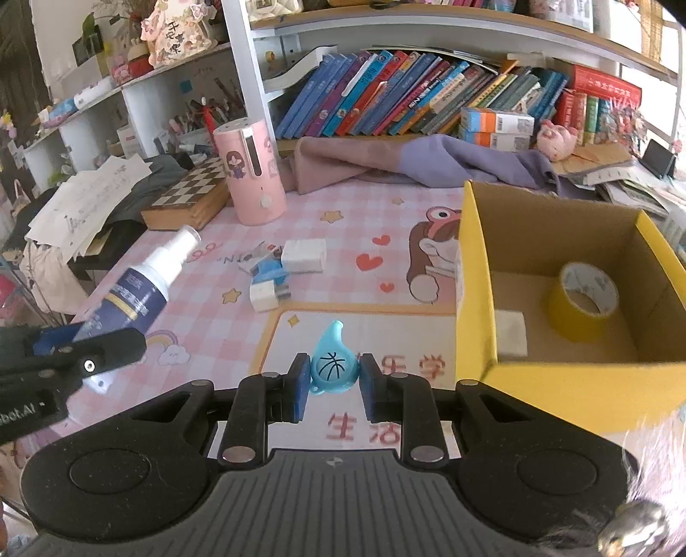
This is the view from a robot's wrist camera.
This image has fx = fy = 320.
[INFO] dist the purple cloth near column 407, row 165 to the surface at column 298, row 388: 497 mm.
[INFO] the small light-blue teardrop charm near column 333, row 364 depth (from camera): 128 mm.
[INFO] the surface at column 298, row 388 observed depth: 97 mm.
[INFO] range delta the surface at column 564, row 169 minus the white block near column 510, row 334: 202 mm.
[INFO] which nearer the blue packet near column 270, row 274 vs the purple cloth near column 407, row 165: The blue packet.
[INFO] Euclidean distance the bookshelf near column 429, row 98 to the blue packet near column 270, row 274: 497 mm.
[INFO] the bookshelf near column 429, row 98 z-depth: 557 mm.
